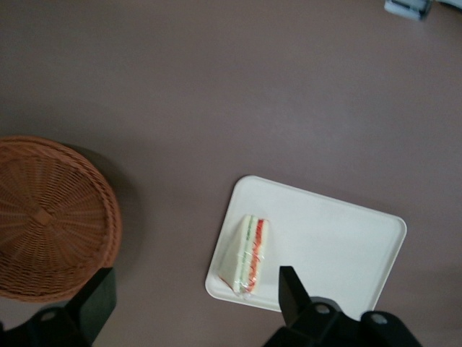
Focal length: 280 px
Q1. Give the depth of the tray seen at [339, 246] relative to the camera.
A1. 585mm

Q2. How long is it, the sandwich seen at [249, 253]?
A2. 145mm

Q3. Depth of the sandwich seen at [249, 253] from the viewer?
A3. 509mm

